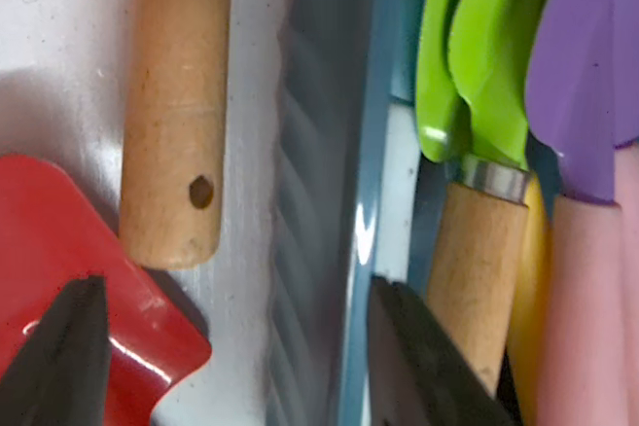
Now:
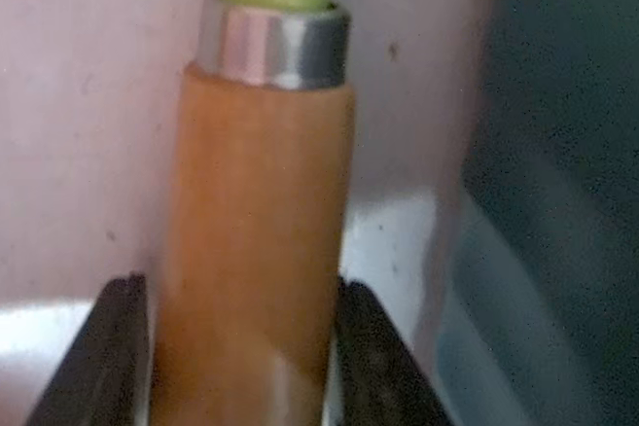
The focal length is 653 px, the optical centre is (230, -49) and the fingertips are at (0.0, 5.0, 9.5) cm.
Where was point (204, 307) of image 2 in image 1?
out of view
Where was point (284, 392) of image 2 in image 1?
[204, 16]
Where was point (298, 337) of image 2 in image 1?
out of view
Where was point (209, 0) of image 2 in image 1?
out of view
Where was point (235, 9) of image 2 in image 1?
out of view
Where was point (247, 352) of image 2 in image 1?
[184, 2]
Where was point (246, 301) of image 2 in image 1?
out of view
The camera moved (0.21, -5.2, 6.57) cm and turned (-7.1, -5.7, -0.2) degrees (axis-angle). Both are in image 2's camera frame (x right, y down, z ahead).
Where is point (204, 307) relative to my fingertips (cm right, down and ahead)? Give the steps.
Match in image 1: out of view, so can't triangulate
Estimated depth ~ 7.6 cm
Right of the camera ~ -0.3 cm
Down from the camera ~ 3.9 cm
Offset = (right, down, depth) - fingertips = (-0.3, 3.9, 7.6) - (0.0, 5.0, 9.5) = (-0.3, -1.1, -1.9) cm
Between the fingers? no
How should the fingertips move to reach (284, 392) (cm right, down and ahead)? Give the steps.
Match in image 1: (204, 16)
Lens distortion: small
Corrected for the turn = (204, 16) rotated by (7.1, 5.7, 0.2) degrees = (269, -65)
Shift in y = -65 - 392 = -457 px
Pixels from centre = -65 - (-49) = -16 px
Depth = (focal length * move down - pixels from centre * move ahead) / shift = (653 * (-5.2) - (-16) * 6.57) / (-457) = (-3395.6 - (-105.12)) / (-457) = -3290.48 / (-457) = 7.2 cm
Right of the camera ~ 0.6 cm
Down from the camera ~ 4.6 cm
Offset = (right, down, depth) - fingertips = (0.6, 4.6, 7.2) - (0.0, 5.0, 9.5) = (0.6, -0.4, -2.3) cm
Between the fingers? maybe
